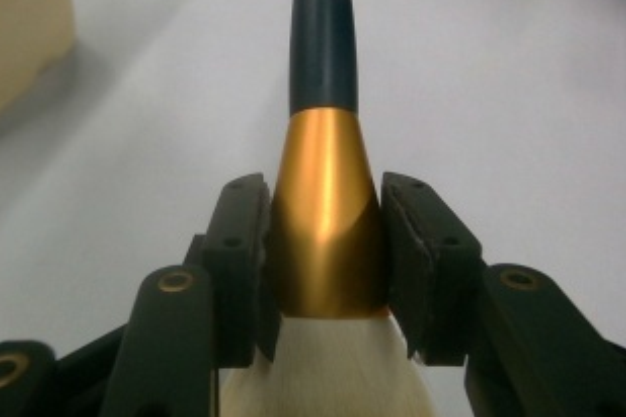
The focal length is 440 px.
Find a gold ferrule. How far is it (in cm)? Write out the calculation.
Position in the image: (325, 239)
Edge pixels: (327, 108), (327, 316)
Size in the image = 316 − 108 = 208 px
Physical size ≈ 4.0 cm
Depth = focal length × physical size / size in the image = 440 × 4.0 / 208 = 8.5 cm
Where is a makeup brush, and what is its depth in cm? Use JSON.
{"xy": [339, 379], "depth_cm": 7.2}
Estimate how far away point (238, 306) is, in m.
0.070
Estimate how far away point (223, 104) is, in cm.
19.3
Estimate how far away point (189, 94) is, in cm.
19.0
